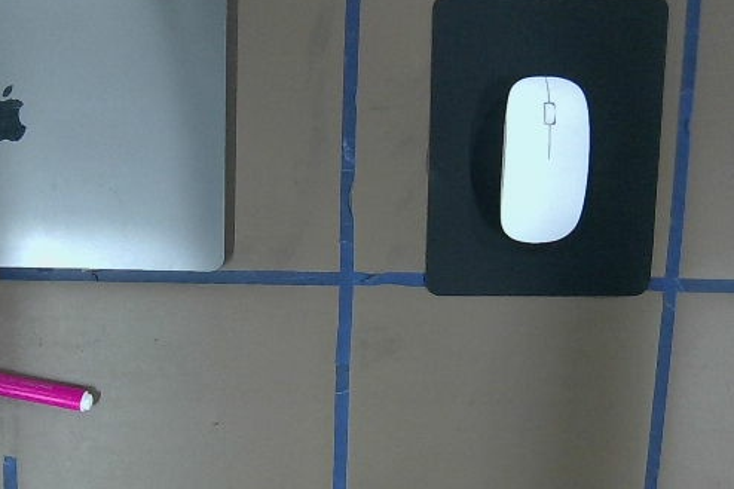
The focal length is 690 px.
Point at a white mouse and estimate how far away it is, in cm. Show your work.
Position in the image: (546, 146)
Edge pixels: (540, 242), (550, 76)
Size in pixels = sqrt((550 - 540)^2 + (242 - 76)^2) = 166 px
Real size: about 11.3 cm
Depth = focal length * real size / size in pixels = 690 * 11.3 / 166 = 47.0 cm
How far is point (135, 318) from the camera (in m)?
0.503
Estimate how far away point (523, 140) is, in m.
0.466
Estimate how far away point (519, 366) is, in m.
0.513
